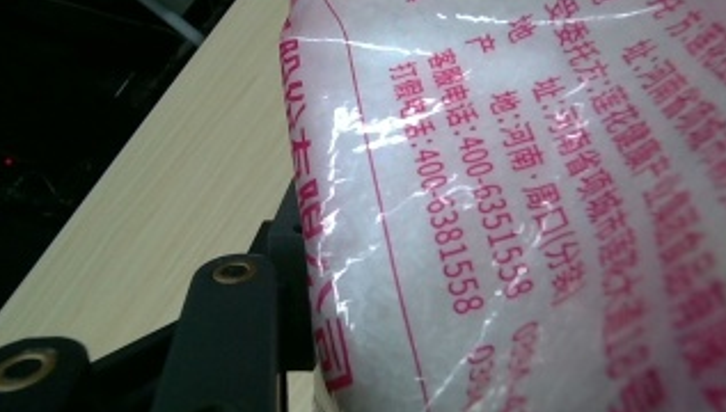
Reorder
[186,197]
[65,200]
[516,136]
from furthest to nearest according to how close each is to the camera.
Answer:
1. [65,200]
2. [186,197]
3. [516,136]

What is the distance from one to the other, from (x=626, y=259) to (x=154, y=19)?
1.631m

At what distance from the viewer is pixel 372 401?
7.1 centimetres

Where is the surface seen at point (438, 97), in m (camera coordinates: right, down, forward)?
(0.013, -0.019, 0.087)

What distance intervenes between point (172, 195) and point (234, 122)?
6.9 centimetres

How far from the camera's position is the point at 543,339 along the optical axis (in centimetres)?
6.7

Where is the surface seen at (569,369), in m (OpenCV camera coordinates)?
(0.027, 0.021, 0.063)

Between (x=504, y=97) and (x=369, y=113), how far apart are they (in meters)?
0.024

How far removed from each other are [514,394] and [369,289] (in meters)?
0.025

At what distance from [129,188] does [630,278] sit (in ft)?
1.334

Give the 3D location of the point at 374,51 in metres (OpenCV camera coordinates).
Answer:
(0.002, -0.028, 0.090)

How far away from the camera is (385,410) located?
0.070 metres

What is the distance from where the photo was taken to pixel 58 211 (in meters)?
1.638

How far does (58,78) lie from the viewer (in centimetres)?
136.1

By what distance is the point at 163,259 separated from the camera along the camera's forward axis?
33.5 centimetres

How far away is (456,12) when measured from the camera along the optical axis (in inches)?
3.57

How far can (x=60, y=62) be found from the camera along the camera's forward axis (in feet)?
4.365

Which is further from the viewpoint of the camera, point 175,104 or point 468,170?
point 175,104

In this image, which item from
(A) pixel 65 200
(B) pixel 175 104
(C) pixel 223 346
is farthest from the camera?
(A) pixel 65 200

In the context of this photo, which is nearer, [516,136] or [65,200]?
[516,136]

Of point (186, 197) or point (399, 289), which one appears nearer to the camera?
point (399, 289)

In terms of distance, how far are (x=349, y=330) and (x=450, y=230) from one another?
0.022 m

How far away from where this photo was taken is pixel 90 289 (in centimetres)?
37.6
